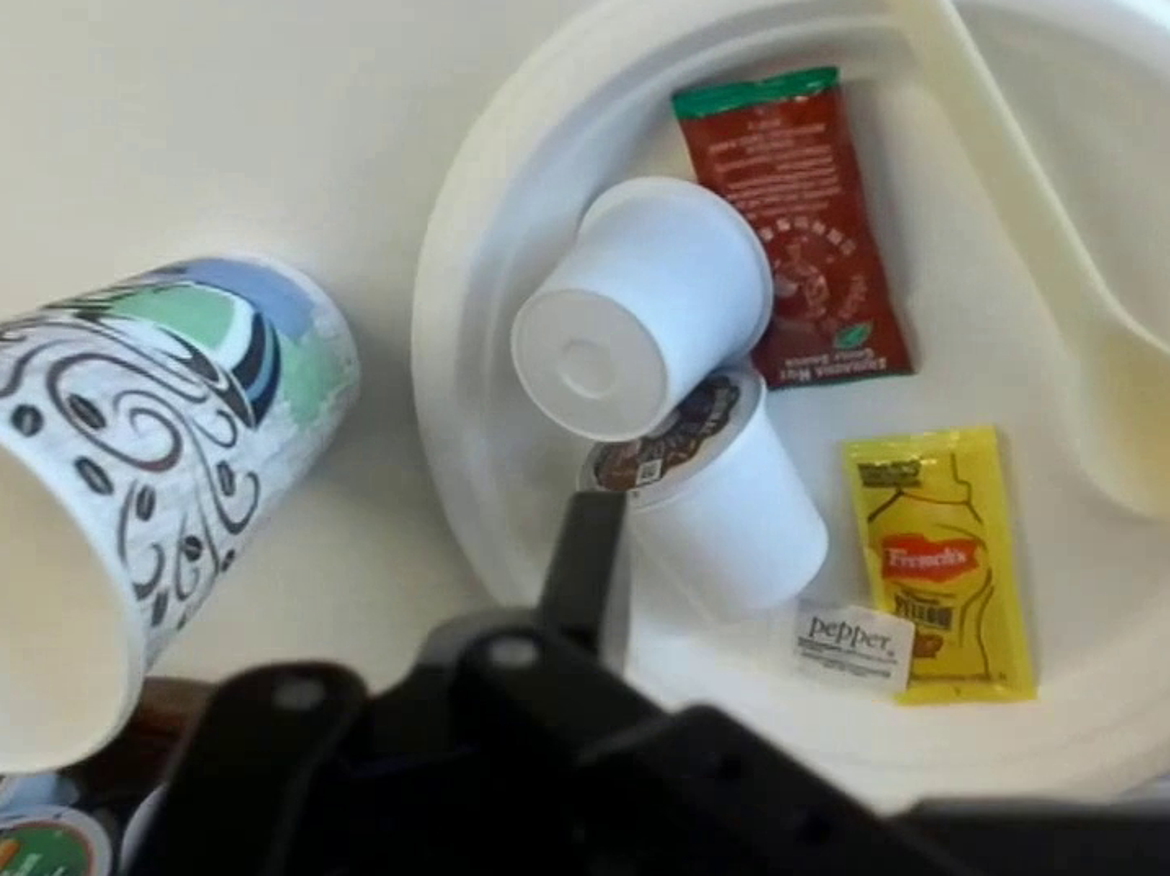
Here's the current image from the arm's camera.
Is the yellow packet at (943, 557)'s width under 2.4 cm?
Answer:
nope
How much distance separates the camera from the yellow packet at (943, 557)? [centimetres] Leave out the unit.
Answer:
30.5
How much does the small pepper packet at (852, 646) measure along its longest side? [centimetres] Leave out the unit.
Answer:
3.2
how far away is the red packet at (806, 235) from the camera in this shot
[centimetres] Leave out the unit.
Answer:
27.3
